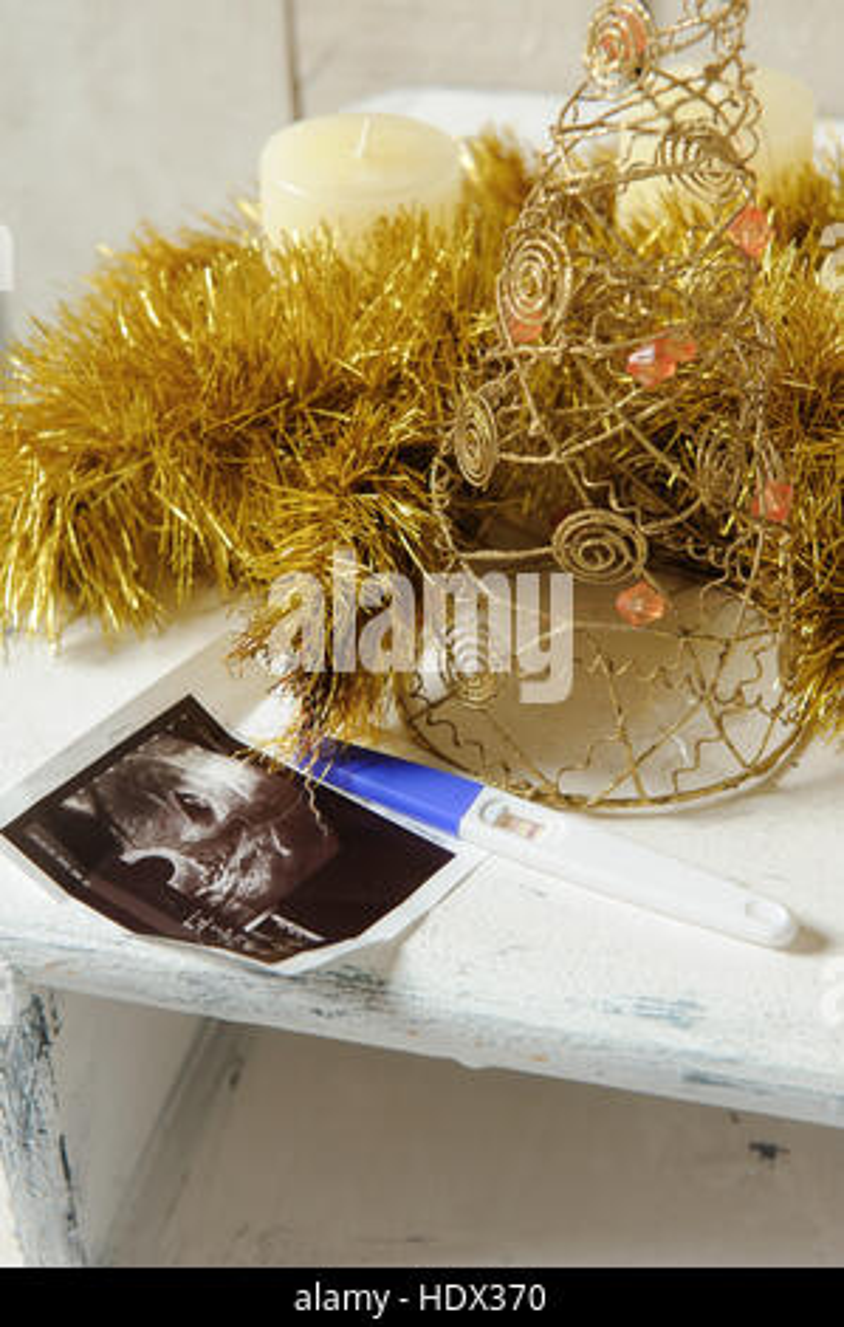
Looking through the camera, the blue cap of pregnancy test at x=399, y=786 is about 64.9 cm away.
The depth at the spot at pixel x=314, y=924 is 61.3 cm.
The camera is separated from the pregnancy test stick at x=560, y=842 by 62.4 cm.
The estimated depth of the wire spiral detail at x=537, y=280 from the camera is 60.2 cm.
Between the white pillar candle at x=357, y=173 and the spot at pixel x=692, y=1034, the one closer to the camera is the spot at pixel x=692, y=1034.
